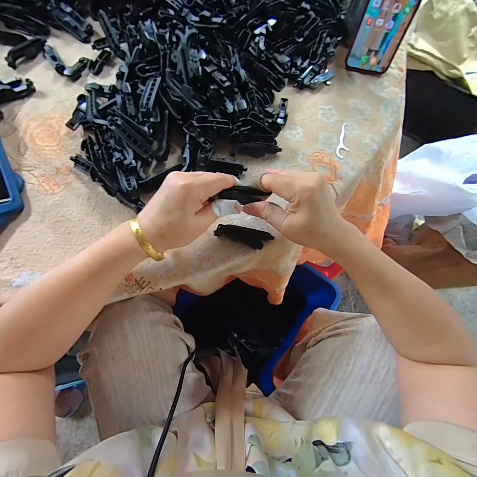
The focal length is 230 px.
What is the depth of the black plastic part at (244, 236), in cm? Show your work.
Edge pixels: (216, 228), (272, 240)
Real span ≈ 7.4 cm
Span in pixels = √((272 − 216)² + (240 − 228)²) = 57 px
Depth = focal length × real span / span in pixels = 230 × 7.4 / 57 = 29.9 cm
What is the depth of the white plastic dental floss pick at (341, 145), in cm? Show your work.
Edge pixels: (347, 123), (338, 158)
Real span ≈ 5.7 cm
Span in pixels = √((347 − 338)² + (158 − 123)²) = 36 px
Depth = focal length × real span / span in pixels = 230 × 5.7 / 36 = 36.4 cm
